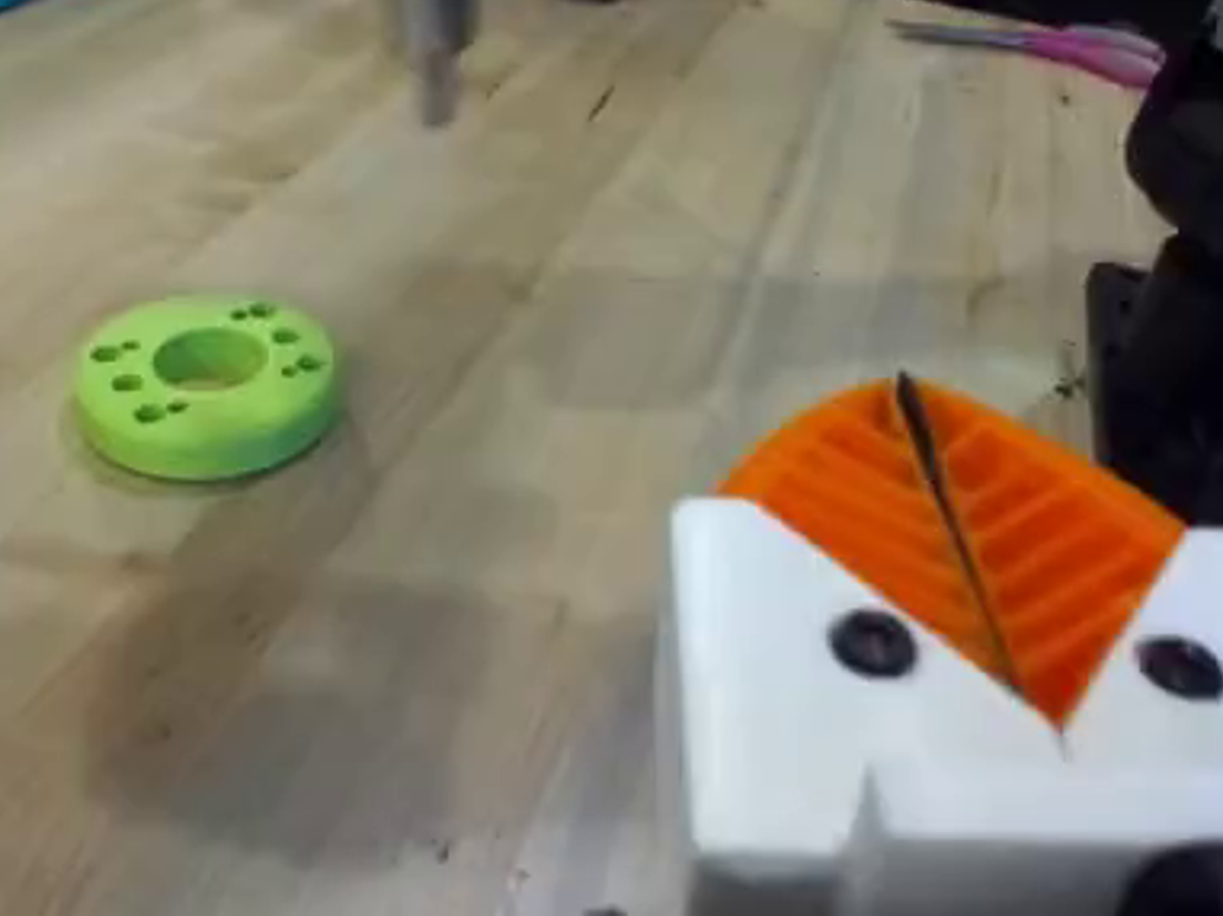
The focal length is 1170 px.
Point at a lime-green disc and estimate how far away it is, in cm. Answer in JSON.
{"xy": [206, 382], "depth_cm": 44.4}
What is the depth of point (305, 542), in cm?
39.2
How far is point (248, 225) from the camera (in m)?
0.550
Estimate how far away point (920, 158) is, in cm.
70.8
